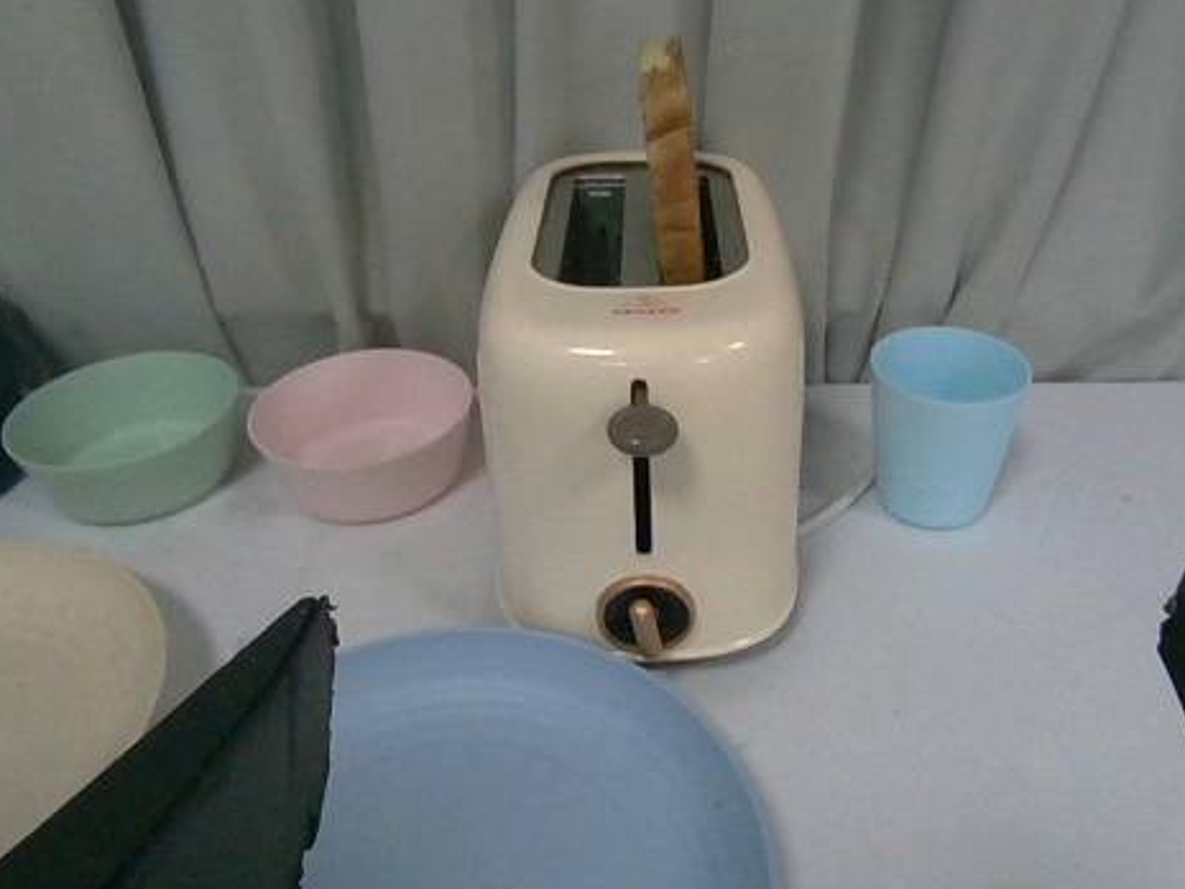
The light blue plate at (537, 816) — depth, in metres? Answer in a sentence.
The distance from the camera to the light blue plate at (537, 816) is 0.37 m.
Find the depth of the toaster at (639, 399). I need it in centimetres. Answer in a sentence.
The camera sees the toaster at (639, 399) at a depth of 36 cm.
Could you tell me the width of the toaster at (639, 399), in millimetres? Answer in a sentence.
The toaster at (639, 399) measures 121 mm across.
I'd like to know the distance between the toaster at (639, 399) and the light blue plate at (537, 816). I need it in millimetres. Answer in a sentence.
The Euclidean distance from the toaster at (639, 399) to the light blue plate at (537, 816) measures 157 mm.
